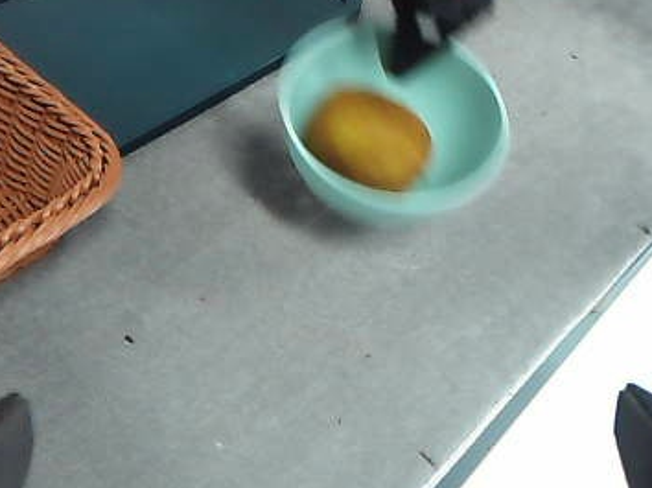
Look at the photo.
Q1. The orange-brown fruit at pixel (369,137) less wide than 30mm? Yes or no?
A1. No

Q2. Which sits closer to the camera, the bowl at pixel (479,120) or the plate at pixel (168,10), in this frame?
A2. The bowl

Q3. The plate at pixel (168,10) and the bowl at pixel (479,120): distance?
A3. 234mm

